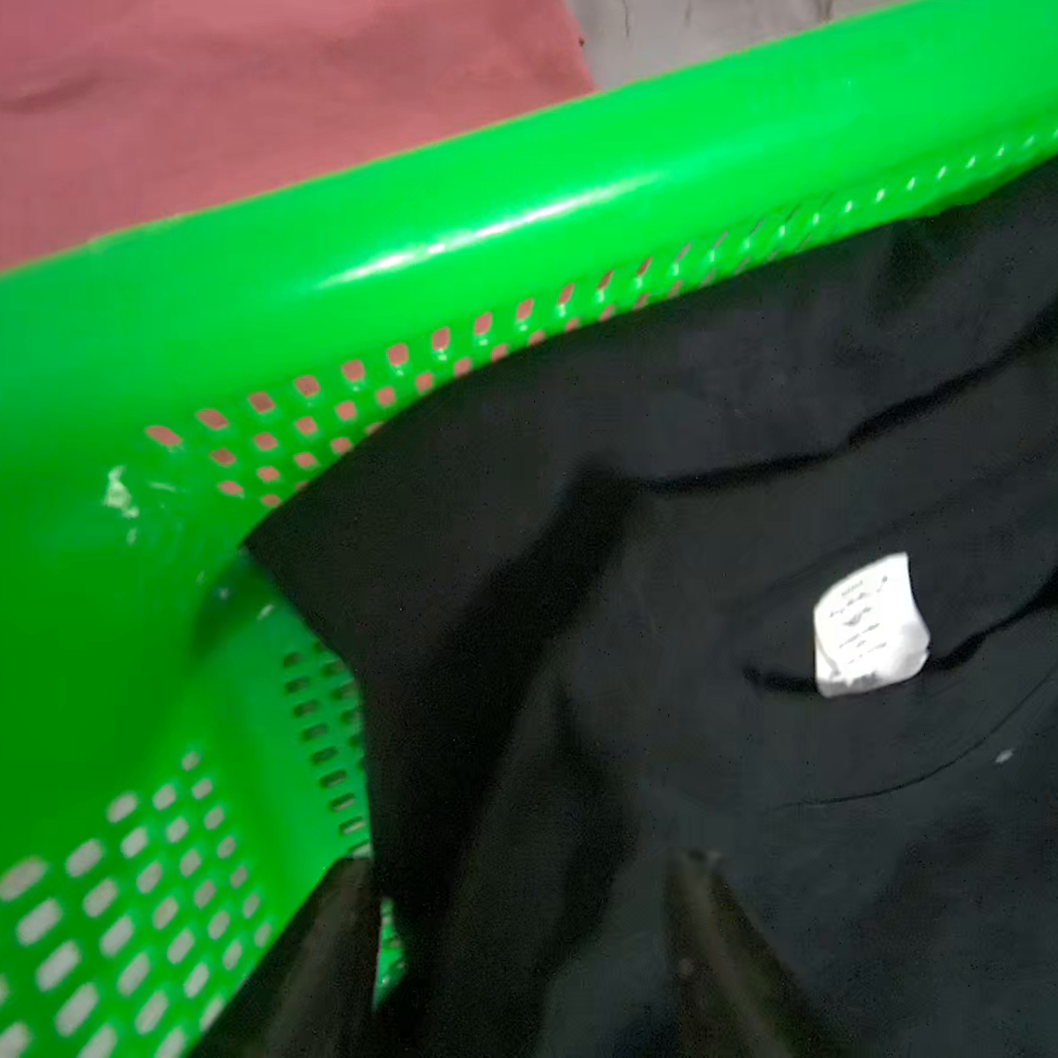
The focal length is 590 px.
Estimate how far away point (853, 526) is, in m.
0.13
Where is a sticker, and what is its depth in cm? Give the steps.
Location: (869, 626)
Endpoints: (849, 575), (881, 687)
Apparent span = √((881 - 849)² + (687 - 575)²) = 116 px
True span ≈ 2.7 cm
Depth = focal length · true span / apparent span = 590 · 2.7 / 116 = 13.7 cm
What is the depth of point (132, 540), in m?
0.10
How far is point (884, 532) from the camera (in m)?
0.13
